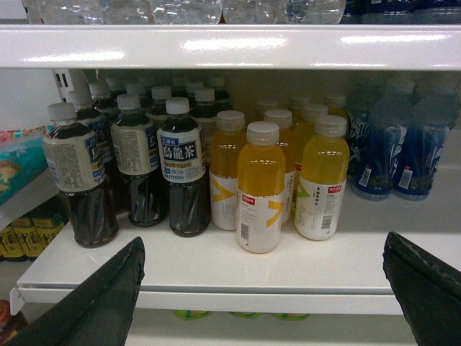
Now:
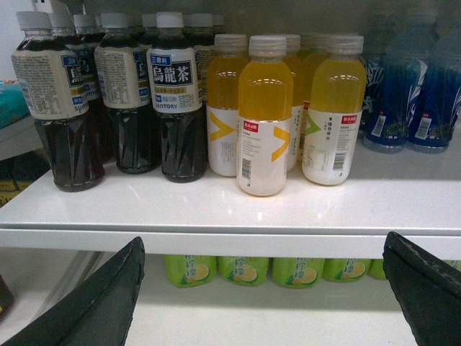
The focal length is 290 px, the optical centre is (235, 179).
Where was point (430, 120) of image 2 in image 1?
[411, 172]
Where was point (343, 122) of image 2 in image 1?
[329, 191]
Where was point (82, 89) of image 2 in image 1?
[100, 162]
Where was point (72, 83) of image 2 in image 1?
[92, 160]
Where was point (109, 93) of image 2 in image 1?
[124, 162]
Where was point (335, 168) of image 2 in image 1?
[323, 227]
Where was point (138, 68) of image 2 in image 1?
[149, 140]
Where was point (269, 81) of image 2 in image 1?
[264, 162]
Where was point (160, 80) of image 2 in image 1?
[169, 157]
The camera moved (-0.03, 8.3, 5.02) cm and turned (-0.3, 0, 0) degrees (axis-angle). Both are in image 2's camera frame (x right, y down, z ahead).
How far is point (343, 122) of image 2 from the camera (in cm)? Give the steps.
Same point in image 1: (329, 191)
Lens distortion: small
With the camera's turn undone = (329, 191) rotated by (0.3, 0, 0) degrees = (329, 189)
Parallax in y = 189 - 122 = 67 px
Pixels from centre = 189 - 179 = 10 px
Depth = (focal length * move down - pixels from centre * move ahead) / parallax = (290 * 8.3 - 10 * 5.02) / 67 = (2407 - 50.2) / 67 = 2356.8 / 67 = 35.2 cm
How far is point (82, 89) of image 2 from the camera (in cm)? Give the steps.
Same point in image 1: (100, 162)
Lens distortion: small
With the camera's turn undone = (100, 162) rotated by (0.3, 0, 0) degrees = (100, 160)
Parallax in y = 160 - 89 = 71 px
Pixels from centre = 160 - 179 = -19 px
Depth = (focal length * move down - pixels from centre * move ahead) / parallax = (290 * 8.3 - (-19) * 5.02) / 71 = (2407 - (-95.38)) / 71 = 2502.38 / 71 = 35.2 cm
